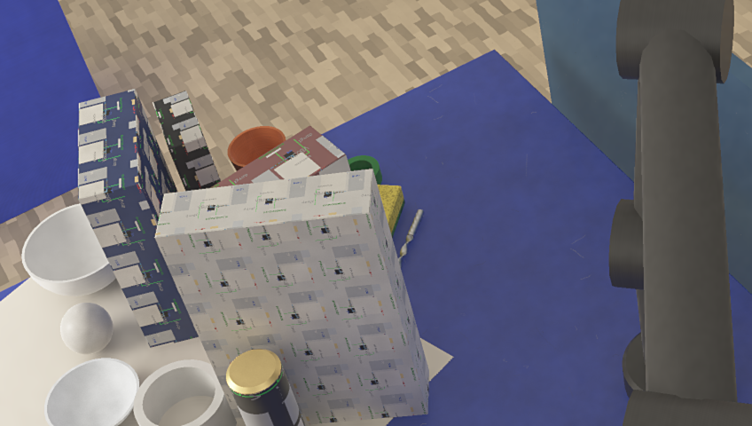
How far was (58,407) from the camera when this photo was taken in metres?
1.502

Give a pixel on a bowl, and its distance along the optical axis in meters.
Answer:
(66, 255), 1.672 meters

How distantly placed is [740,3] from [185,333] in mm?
1998

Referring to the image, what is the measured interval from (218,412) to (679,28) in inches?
23.19

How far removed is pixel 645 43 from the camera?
3.857ft

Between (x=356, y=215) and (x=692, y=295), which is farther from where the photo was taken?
(x=356, y=215)

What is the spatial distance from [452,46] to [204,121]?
59.3 cm

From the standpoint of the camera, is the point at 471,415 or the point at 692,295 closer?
the point at 692,295

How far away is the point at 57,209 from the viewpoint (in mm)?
3135

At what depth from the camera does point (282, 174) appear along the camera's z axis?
1.382 metres

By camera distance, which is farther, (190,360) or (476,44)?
(476,44)

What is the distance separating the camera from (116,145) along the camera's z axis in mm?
1441

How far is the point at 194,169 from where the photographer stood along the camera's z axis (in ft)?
5.077

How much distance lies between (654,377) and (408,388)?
1.461 feet

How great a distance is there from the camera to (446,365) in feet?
4.767

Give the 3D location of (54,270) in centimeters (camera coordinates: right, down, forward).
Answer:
(-37.4, 6.7, 165.6)

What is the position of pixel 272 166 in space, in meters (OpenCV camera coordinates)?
(-0.101, -0.046, 1.393)

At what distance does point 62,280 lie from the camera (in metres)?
1.577
